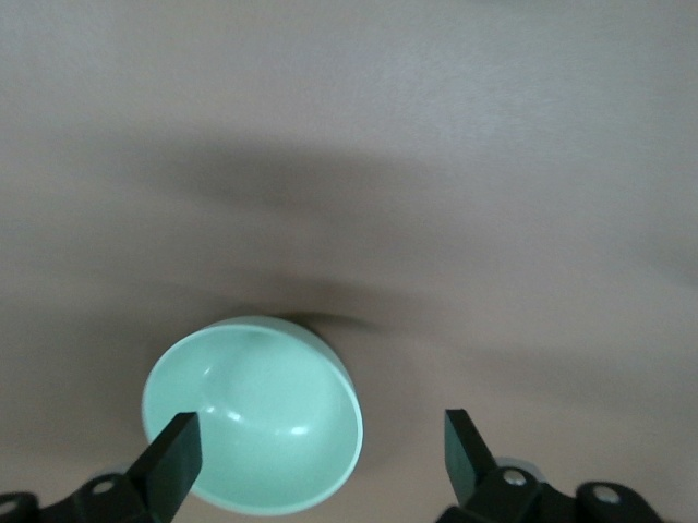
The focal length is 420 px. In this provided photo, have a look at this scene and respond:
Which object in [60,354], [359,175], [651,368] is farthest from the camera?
[60,354]

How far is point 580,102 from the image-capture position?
0.230 meters

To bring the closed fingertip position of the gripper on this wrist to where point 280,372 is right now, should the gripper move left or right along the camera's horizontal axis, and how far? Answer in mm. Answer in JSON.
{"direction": "left", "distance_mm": 38}

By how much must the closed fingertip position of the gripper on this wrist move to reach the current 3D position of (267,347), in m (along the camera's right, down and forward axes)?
(-0.046, -0.003, 0.120)

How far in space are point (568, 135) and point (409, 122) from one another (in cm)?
8.9

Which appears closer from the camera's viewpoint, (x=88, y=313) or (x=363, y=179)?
(x=363, y=179)

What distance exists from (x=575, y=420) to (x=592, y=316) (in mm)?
78

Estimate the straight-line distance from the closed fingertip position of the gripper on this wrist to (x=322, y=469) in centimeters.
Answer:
13.8

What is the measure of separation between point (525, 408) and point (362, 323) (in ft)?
0.418

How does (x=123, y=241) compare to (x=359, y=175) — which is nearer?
(x=359, y=175)

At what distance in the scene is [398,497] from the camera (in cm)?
32.0

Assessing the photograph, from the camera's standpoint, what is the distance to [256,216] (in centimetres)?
26.2

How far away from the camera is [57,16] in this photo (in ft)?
0.774

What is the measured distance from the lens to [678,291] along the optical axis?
10.09 inches

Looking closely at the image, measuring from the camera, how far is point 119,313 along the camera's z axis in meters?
0.289

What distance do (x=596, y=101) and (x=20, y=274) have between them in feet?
1.240

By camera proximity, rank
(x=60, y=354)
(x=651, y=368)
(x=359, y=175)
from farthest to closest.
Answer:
(x=60, y=354), (x=651, y=368), (x=359, y=175)

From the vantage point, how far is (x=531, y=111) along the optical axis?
9.17 inches

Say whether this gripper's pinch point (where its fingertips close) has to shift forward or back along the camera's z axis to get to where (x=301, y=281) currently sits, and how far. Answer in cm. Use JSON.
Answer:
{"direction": "forward", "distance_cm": 11.0}

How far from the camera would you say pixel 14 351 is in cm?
30.6

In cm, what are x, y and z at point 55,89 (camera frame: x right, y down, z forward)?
(-17.6, -10.3, 24.8)

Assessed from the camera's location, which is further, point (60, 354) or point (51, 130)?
point (60, 354)

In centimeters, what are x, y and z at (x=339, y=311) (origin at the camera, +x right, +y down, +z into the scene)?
(-0.8, 3.1, 27.8)

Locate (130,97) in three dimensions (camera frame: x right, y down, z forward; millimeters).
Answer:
(-130, -98, 246)

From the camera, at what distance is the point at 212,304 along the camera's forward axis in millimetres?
283

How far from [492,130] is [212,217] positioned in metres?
0.175

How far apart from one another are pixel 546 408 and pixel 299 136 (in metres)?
0.242
